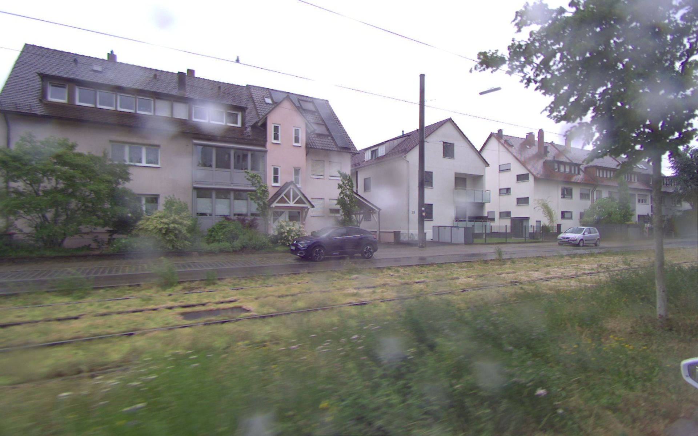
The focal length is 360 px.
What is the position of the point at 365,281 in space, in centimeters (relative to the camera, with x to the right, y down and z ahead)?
(36, 155, 947)

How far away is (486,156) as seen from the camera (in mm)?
44095

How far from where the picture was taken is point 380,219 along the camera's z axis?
1345 inches

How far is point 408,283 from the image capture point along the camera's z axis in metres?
9.17

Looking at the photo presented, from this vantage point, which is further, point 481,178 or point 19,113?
point 481,178

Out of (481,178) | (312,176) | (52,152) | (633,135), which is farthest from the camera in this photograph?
(481,178)

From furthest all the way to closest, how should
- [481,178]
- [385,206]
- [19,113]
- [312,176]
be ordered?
[481,178], [385,206], [312,176], [19,113]

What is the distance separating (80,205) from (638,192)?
6377 cm

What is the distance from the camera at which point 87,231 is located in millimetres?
19282

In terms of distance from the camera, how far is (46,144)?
18.4 m

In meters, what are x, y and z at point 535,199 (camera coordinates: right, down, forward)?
(20.25, -2.26, 39.37)

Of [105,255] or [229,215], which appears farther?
[229,215]

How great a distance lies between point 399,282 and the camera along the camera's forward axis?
9.28 m

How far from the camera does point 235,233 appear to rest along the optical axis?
19.9 meters

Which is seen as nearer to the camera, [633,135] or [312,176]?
[633,135]

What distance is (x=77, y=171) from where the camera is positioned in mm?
15508

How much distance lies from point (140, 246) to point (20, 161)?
17.6ft

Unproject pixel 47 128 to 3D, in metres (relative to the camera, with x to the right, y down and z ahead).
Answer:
(-15.67, -4.58, 18.41)

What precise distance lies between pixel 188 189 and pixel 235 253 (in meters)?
5.82

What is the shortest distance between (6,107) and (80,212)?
670 cm

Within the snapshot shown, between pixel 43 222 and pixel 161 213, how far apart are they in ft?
15.0

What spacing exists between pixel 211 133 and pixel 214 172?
8.00ft

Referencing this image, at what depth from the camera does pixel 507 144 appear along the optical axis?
137ft
